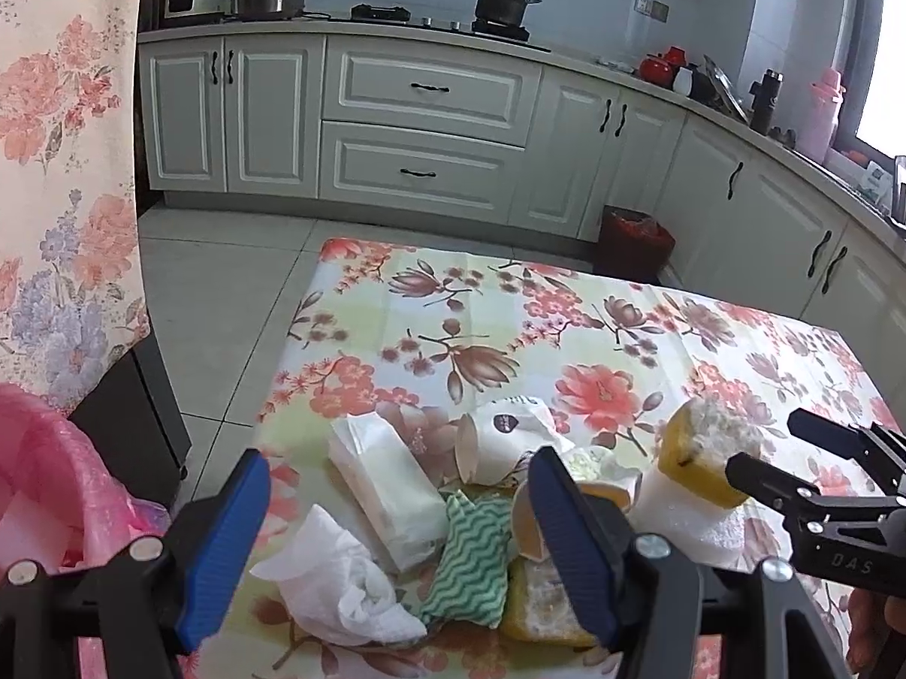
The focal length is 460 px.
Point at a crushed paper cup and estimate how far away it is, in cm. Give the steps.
Position in the image: (499, 434)
Opposite edges: (489, 403), (519, 466)
Span in the image = sqrt((519 - 489)^2 + (466 - 403)^2) = 70 px
Actual span ≈ 4.0 cm
Depth = focal length * actual span / span in the image = 460 * 4.0 / 70 = 26.3 cm
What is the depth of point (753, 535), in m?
0.251
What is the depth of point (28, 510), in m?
0.229
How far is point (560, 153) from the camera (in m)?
1.528
